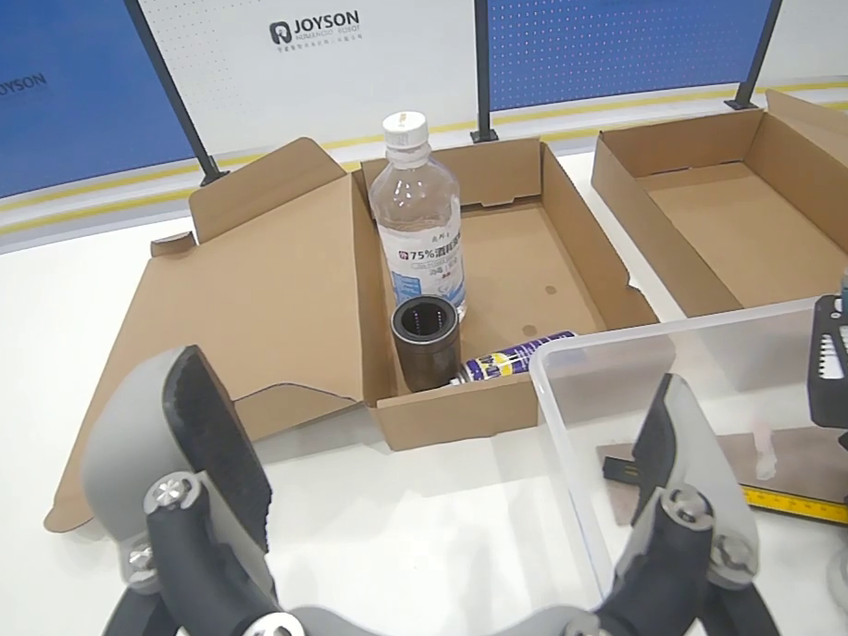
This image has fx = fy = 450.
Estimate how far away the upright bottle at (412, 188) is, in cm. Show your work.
Physical size: about 13.4 cm
Edges: (405, 111), (423, 295)
Apparent size = sqrt((423 - 405)^2 + (295 - 111)^2) = 185 px
Depth = focal length * physical size / apparent size = 450 * 13.4 / 185 = 32.6 cm
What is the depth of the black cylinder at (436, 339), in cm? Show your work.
Physical size: about 4.8 cm
Edges: (396, 350), (459, 334)
Apparent size = sqrt((459 - 396)^2 + (350 - 334)^2) = 65 px
Depth = focal length * physical size / apparent size = 450 * 4.8 / 65 = 33.2 cm
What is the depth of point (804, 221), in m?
0.465
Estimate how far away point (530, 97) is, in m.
2.281
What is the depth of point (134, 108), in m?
2.082
